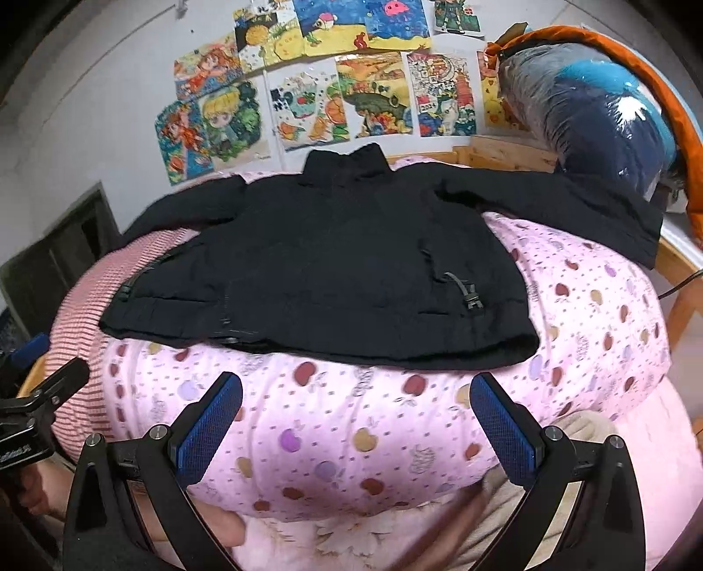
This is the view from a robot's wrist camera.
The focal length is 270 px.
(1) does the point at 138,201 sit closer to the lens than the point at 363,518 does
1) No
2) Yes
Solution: 1
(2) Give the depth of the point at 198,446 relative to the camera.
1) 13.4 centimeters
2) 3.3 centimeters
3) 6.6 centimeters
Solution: 3
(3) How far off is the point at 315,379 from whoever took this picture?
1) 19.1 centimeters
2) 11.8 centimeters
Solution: 1
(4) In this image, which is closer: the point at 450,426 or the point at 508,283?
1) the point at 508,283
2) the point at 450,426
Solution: 2
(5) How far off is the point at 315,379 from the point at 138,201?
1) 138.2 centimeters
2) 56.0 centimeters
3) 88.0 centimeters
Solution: 1
